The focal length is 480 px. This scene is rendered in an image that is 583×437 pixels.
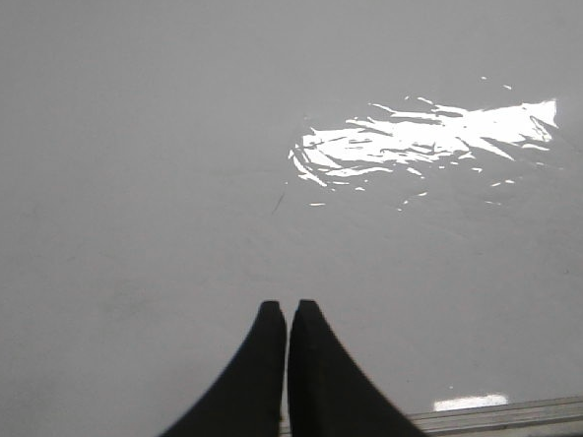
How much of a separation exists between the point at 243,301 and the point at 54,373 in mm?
101

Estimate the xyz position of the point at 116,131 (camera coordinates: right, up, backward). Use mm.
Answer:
(-111, 55, -306)

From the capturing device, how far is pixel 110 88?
1.047 feet

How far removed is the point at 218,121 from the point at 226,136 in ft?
0.041

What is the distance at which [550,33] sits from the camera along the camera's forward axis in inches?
12.86

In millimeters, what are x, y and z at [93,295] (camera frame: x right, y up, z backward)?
(-107, -42, -266)

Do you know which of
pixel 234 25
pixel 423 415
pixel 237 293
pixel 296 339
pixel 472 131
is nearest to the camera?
pixel 296 339

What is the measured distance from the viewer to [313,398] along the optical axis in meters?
0.076

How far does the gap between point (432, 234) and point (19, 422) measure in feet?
0.764

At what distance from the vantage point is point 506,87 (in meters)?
0.312

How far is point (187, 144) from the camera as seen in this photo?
0.988 feet

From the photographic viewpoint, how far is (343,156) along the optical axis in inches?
11.63

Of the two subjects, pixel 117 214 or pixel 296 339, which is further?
pixel 117 214

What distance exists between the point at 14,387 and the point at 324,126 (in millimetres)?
221

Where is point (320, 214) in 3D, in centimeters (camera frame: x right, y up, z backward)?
(1.7, 0.3, -28.1)

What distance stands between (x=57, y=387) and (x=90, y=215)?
3.69 inches

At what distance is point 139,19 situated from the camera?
0.341 metres

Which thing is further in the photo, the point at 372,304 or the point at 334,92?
the point at 334,92

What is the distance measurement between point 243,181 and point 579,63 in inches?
9.14

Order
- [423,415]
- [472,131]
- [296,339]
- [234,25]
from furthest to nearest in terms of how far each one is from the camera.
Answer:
[234,25] > [472,131] > [423,415] > [296,339]

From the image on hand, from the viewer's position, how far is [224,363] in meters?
0.256

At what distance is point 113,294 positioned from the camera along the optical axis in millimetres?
266
